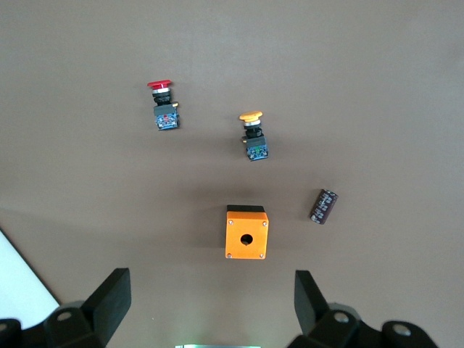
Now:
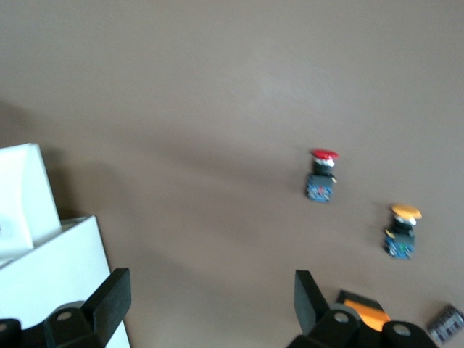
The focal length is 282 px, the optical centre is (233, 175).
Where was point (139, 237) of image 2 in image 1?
[31, 212]
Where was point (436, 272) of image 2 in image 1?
[301, 164]
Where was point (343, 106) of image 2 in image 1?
[161, 33]
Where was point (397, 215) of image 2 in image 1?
[244, 121]
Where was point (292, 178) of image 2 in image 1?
[143, 116]
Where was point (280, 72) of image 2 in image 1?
[91, 16]
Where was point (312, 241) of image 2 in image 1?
[184, 169]
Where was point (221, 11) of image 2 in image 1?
out of view
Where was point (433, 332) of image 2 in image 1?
[313, 217]
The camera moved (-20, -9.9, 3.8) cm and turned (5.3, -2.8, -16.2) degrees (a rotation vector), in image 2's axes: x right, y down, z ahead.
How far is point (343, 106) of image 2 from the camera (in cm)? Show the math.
Match in image 1: (161, 33)
Lens distortion: small
With the camera's turn undone = (161, 33) rotated by (-5.3, 2.8, 16.2) degrees = (215, 53)
Disparity in x = 215 - 343 = -128 px
Pixels from centre = 215 - 233 = -18 px
Depth = (focal length · move right - pixels from centre · move ahead) / disparity = (282 · (-20) - (-18) · 3.8) / (-128) = (-5640 - (-68.4)) / (-128) = -5571.6 / (-128) = 43.5 cm
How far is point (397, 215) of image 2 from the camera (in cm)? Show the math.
Match in image 1: (244, 121)
Lens distortion: small
With the camera's turn undone = (244, 121) rotated by (-5.3, 2.8, 16.2) degrees = (268, 154)
Disparity in x = 268 - 397 = -129 px
Pixels from centre = 268 - 233 = 35 px
Depth = (focal length · move right - pixels from centre · move ahead) / disparity = (282 · (-20) - 35 · 3.8) / (-129) = (-5640 - 133) / (-129) = -5773 / (-129) = 44.8 cm
